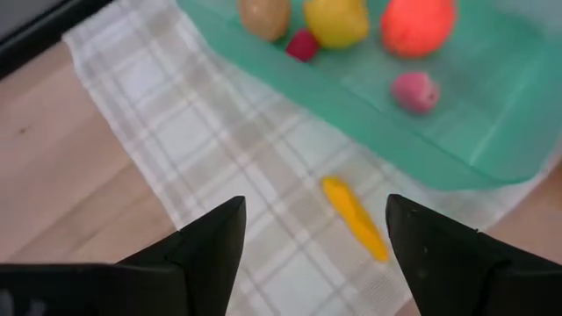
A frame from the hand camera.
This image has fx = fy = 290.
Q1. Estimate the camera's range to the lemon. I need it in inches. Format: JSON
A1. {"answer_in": 8.1}

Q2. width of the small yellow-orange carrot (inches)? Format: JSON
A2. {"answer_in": 0.7}

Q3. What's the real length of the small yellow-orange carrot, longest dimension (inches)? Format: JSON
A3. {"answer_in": 2.7}

